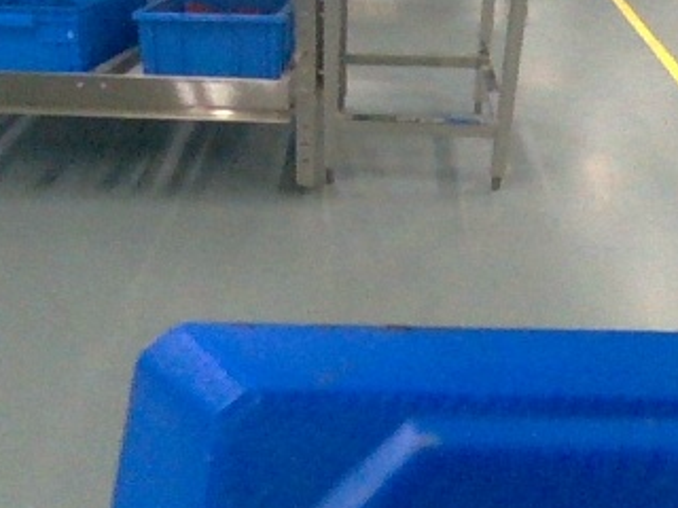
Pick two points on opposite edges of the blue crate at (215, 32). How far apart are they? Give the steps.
Real size ≈ 35.5 cm
Endpoints: (140, 32), (291, 32)
Apparent size = 291 - 140 = 151 px
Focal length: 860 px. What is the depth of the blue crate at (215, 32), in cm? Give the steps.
Depth = focal length * real size / apparent size = 860 * 35.5 / 151 = 202.2 cm
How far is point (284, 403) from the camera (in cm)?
7.5
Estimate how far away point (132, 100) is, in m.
2.066
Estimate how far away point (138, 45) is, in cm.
234.8
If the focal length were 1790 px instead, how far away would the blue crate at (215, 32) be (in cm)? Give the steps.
Depth = focal length * real size / apparent size = 1790 * 35.5 / 151 = 420.8 cm
